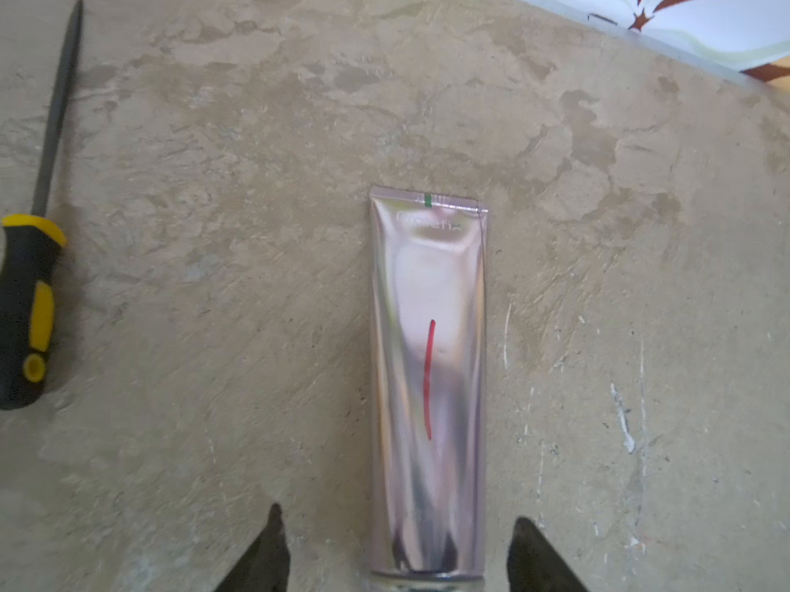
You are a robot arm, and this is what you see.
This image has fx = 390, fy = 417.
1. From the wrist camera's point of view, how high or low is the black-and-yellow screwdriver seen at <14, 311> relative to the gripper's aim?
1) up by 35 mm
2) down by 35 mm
1) up by 35 mm
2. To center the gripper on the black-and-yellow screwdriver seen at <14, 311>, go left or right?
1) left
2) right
1) left
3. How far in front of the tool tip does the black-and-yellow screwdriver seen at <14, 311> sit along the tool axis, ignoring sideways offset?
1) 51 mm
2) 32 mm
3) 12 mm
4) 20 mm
1) 51 mm
